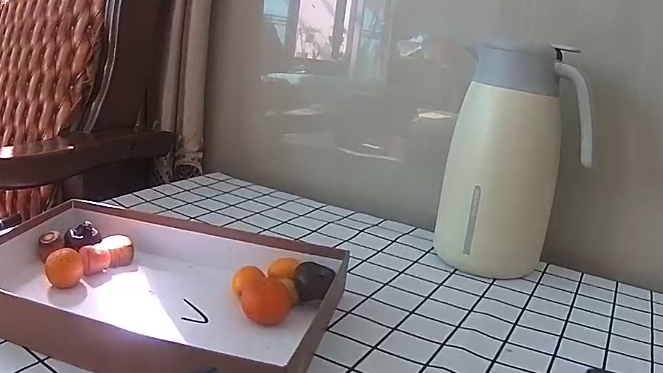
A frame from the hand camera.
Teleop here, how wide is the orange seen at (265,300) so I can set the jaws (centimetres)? Approximately 4.3 centimetres.
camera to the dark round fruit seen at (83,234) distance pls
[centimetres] 50.2 centimetres or so.
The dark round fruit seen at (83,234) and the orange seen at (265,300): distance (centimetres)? Just about 23.6 centimetres.
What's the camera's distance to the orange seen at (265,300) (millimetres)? Roughly 444 millimetres from the viewpoint.
